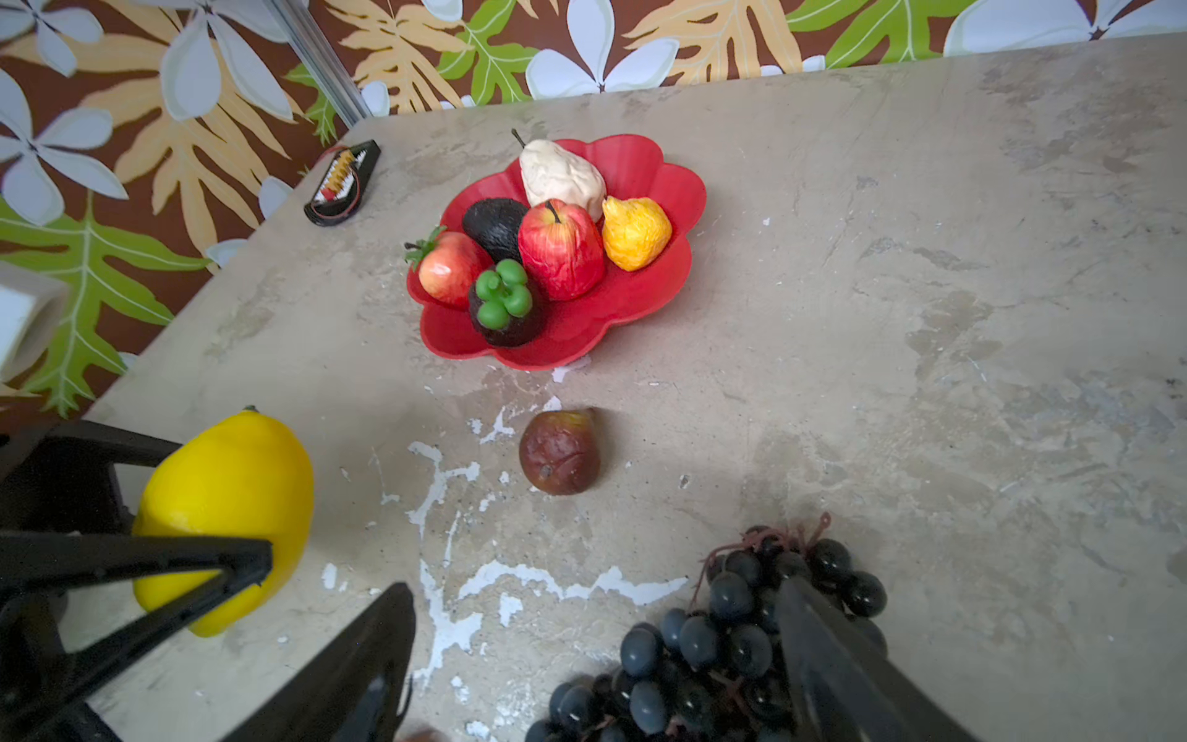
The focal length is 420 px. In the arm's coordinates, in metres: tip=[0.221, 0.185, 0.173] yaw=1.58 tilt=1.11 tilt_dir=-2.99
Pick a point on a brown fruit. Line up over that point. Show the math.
Brown fruit: at (558, 444)
Where the gripper would land: (663, 647)
Error right in the image ≈ -0.051 m
Error up in the image ≈ 0.097 m
Image right, in the arm's axes = (cos(yaw), sin(yaw)) = (cos(1.58), sin(1.58)) = (-0.009, 1.000)
Image up, in the arm's axes = (-sin(yaw), cos(yaw)) = (-1.000, -0.009)
Move = error right × image right + error up × image up = -0.051 × (-0.009, 1.000) + 0.097 × (-1.000, -0.009) = (-0.097, -0.052) m
Goal = tip + move = (0.221, 0.185) + (-0.097, -0.052) = (0.124, 0.133) m
Distance to move = √((-0.097)² + (-0.052)²) = 0.110 m
Lined up before moving (within 0.02 m)? 0.110 ≥ 0.02, so no
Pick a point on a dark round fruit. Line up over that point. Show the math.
Dark round fruit: at (863, 593)
Where the gripper would land: (663, 647)
Error right in the image ≈ 0.090 m
Error up in the image ≈ 0.017 m
Image right, in the arm's axes = (cos(yaw), sin(yaw)) = (cos(1.58), sin(1.58)) = (-0.009, 1.000)
Image up, in the arm's axes = (-sin(yaw), cos(yaw)) = (-1.000, -0.009)
Move = error right × image right + error up × image up = 0.090 × (-0.009, 1.000) + 0.017 × (-1.000, -0.009) = (-0.018, 0.090) m
Goal = tip + move = (0.221, 0.185) + (-0.018, 0.090) = (0.203, 0.275) m
Distance to move = √((-0.018)² + 0.090²) = 0.092 m
Lined up before moving (within 0.02 m)? 0.092 ≥ 0.02, so no
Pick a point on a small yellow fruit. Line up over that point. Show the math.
Small yellow fruit: at (637, 233)
Where the gripper would land: (663, 647)
Error right in the image ≈ 0.008 m, ignoring height (the point only appears left of the landing spot because of the viewpoint)
Error up in the image ≈ 0.255 m
Image right, in the arm's axes = (cos(yaw), sin(yaw)) = (cos(1.58), sin(1.58)) = (-0.009, 1.000)
Image up, in the arm's axes = (-sin(yaw), cos(yaw)) = (-1.000, -0.009)
Move = error right × image right + error up × image up = 0.008 × (-0.009, 1.000) + 0.255 × (-1.000, -0.009) = (-0.255, 0.006) m
Goal = tip + move = (0.221, 0.185) + (-0.255, 0.006) = (-0.034, 0.191) m
Distance to move = √((-0.255)² + 0.006²) = 0.255 m
Lined up before moving (within 0.02 m)? 0.255 ≥ 0.02, so no
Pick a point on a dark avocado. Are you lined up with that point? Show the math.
Dark avocado: at (492, 220)
Where the gripper would land: (663, 647)
Error right in the image ≈ -0.113 m
Error up in the image ≈ 0.298 m
Image right, in the arm's axes = (cos(yaw), sin(yaw)) = (cos(1.58), sin(1.58)) = (-0.009, 1.000)
Image up, in the arm's axes = (-sin(yaw), cos(yaw)) = (-1.000, -0.009)
Move = error right × image right + error up × image up = -0.113 × (-0.009, 1.000) + 0.298 × (-1.000, -0.009) = (-0.297, -0.116) m
Goal = tip + move = (0.221, 0.185) + (-0.297, -0.116) = (-0.076, 0.069) m
Distance to move = √((-0.297)² + (-0.116)²) = 0.319 m
Lined up (within 0.02 m)? 0.319 ≥ 0.02, so no
